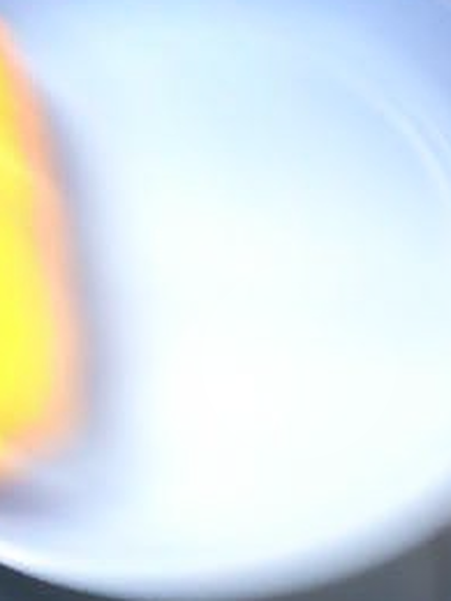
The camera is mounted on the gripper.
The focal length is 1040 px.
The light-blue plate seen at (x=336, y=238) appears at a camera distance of twenty-eight centimetres.
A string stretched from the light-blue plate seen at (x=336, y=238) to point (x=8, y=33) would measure eleven centimetres.
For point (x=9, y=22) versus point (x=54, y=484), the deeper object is point (x=9, y=22).
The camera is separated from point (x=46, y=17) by thirty centimetres.
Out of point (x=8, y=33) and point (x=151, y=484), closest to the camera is point (x=151, y=484).
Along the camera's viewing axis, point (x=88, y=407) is twenty-four centimetres out.
